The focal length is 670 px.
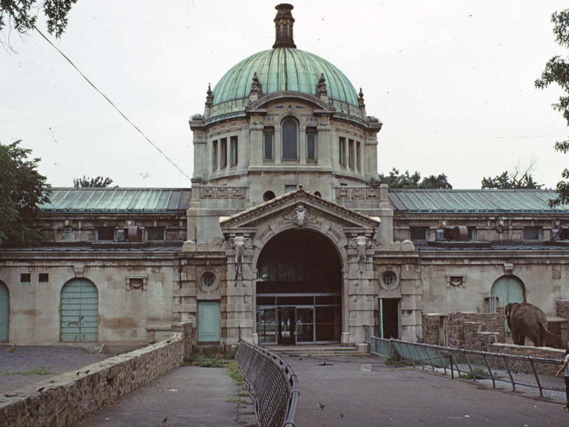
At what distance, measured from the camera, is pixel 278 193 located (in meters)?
46.1

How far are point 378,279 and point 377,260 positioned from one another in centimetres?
112

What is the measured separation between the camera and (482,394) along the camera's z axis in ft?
61.8

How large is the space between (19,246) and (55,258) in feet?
17.8

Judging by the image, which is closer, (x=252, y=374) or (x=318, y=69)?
(x=252, y=374)

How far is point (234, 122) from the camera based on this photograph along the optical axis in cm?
4901

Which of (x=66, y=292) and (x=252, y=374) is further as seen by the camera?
(x=66, y=292)

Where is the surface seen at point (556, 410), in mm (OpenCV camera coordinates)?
(6452, 4666, 15562)

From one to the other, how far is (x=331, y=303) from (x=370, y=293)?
15.1 feet

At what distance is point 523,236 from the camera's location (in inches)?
1931

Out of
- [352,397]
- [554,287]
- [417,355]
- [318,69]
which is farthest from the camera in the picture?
[318,69]

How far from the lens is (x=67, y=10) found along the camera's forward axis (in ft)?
32.8

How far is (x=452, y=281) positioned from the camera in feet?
134

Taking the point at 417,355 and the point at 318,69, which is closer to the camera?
the point at 417,355

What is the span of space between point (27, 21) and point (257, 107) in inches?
1465

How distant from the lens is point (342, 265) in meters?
39.1

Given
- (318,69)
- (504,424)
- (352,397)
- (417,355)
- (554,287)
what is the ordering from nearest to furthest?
(504,424) → (352,397) → (417,355) → (554,287) → (318,69)

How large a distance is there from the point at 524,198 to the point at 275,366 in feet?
145

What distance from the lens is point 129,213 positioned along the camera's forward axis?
48.0m

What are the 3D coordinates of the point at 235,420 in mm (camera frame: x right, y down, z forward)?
(-992, 4173, 13420)

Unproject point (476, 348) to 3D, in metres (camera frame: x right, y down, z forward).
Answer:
(9.07, 6.38, 31.22)

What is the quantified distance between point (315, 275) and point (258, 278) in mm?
3791

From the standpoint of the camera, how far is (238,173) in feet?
157
